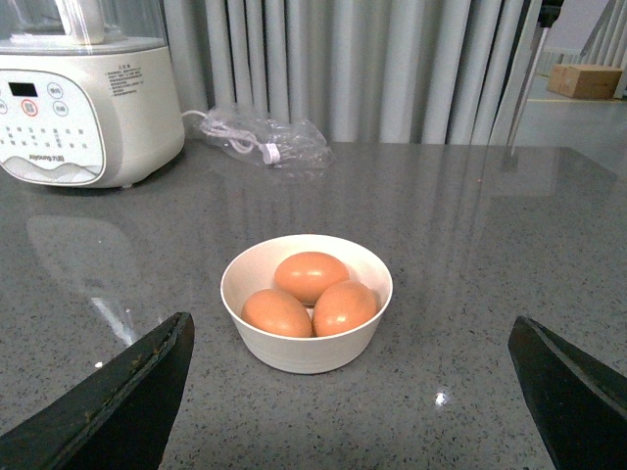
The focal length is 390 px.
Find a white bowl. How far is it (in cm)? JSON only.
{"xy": [249, 274], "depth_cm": 29.7}
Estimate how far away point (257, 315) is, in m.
0.26
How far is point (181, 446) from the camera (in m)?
0.22
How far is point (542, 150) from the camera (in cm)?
67.7
